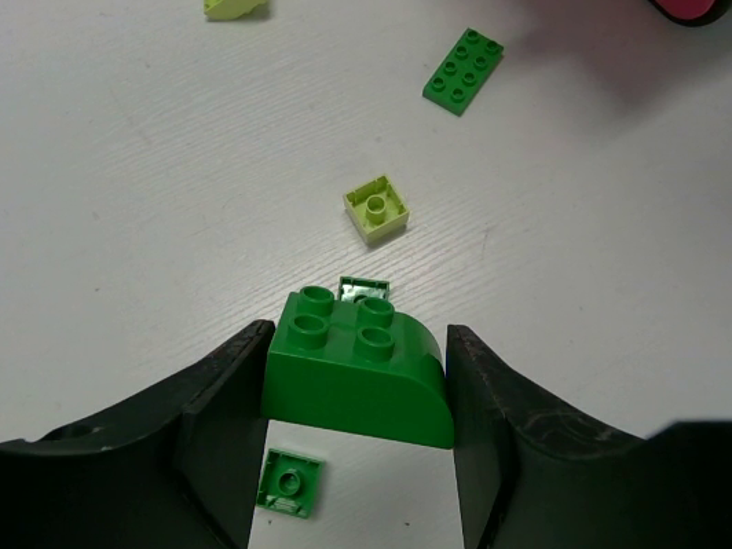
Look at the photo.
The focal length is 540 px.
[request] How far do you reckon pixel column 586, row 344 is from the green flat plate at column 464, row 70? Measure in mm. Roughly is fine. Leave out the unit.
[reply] 210
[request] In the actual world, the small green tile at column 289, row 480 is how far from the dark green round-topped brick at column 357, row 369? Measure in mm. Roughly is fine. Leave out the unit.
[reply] 219
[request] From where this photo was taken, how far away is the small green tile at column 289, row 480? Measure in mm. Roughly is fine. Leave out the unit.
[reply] 312
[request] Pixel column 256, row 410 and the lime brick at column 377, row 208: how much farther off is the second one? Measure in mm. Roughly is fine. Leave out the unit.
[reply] 231
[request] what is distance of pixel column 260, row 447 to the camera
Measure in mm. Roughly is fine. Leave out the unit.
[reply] 134
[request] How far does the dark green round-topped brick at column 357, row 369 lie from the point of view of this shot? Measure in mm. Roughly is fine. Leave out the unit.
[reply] 121
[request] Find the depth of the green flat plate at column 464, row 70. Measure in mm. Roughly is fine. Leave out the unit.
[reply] 389
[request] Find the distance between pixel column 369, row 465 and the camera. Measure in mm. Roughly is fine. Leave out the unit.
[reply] 326
